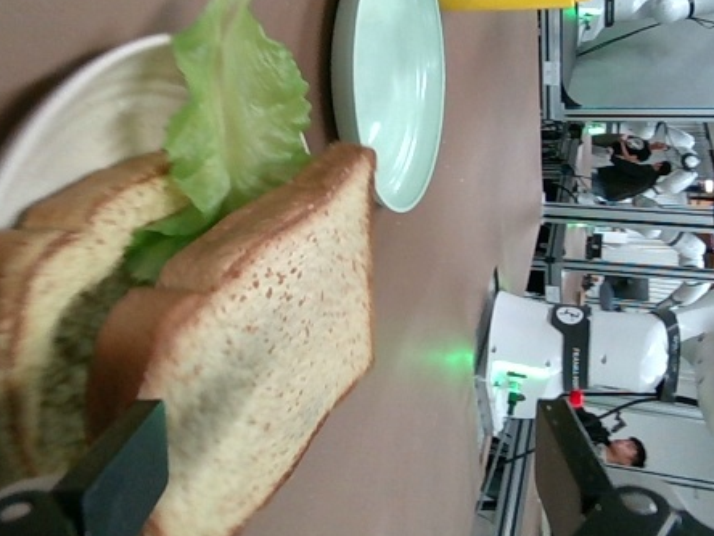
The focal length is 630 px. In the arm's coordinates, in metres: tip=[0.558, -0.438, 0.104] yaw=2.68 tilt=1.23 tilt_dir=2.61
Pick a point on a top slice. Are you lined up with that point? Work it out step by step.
Top slice: at (264, 356)
Where the gripper would land, going straight down: (207, 385)
Error right in the picture ≈ 0.028 m
Error up in the picture ≈ -0.003 m
Picture right, in the arm's axes = (cos(yaw), sin(yaw)) = (cos(2.68), sin(2.68)) = (-0.895, 0.445)
Picture up, in the arm's axes = (-sin(yaw), cos(yaw)) = (-0.445, -0.895)
Move = error right × picture right + error up × picture up = 0.028 × (-0.895, 0.445) + (-0.003) × (-0.445, -0.895) = (-0.024, 0.015) m
Goal = tip + move = (0.558, -0.438) + (-0.024, 0.015) = (0.534, -0.423) m
Distance to move = √((-0.024)² + 0.015²) = 0.028 m
Lined up (within 0.02 m)? 0.028 ≥ 0.02, so no
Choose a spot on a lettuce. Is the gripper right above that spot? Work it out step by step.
Lettuce: at (230, 116)
Where the gripper would land, going straight down: (207, 385)
Error right in the picture ≈ 0.061 m
Error up in the picture ≈ 0.074 m
Picture right, in the arm's axes = (cos(yaw), sin(yaw)) = (cos(2.68), sin(2.68)) = (-0.895, 0.445)
Picture up, in the arm's axes = (-sin(yaw), cos(yaw)) = (-0.445, -0.895)
Move = error right × picture right + error up × picture up = 0.061 × (-0.895, 0.445) + 0.074 × (-0.445, -0.895) = (-0.088, -0.039) m
Goal = tip + move = (0.558, -0.438) + (-0.088, -0.039) = (0.470, -0.477) m
Distance to move = √((-0.088)² + (-0.039)²) = 0.096 m
Lined up (within 0.02 m)? 0.096 ≥ 0.02, so no
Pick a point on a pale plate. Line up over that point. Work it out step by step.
Pale plate: at (65, 134)
Where the gripper would land, going straight down: (207, 385)
Error right in the picture ≈ 0.011 m (measured in the arm's xy plane; from this camera angle, the point appears left of the landing spot)
Error up in the picture ≈ 0.072 m
Picture right, in the arm's axes = (cos(yaw), sin(yaw)) = (cos(2.68), sin(2.68)) = (-0.895, 0.445)
Picture up, in the arm's axes = (-sin(yaw), cos(yaw)) = (-0.445, -0.895)
Move = error right × picture right + error up × picture up = 0.011 × (-0.895, 0.445) + 0.072 × (-0.445, -0.895) = (-0.042, -0.060) m
Goal = tip + move = (0.558, -0.438) + (-0.042, -0.060) = (0.516, -0.498) m
Distance to move = √((-0.042)² + (-0.060)²) = 0.073 m
Already lined up (within 0.02 m)? 0.073 ≥ 0.02, so no
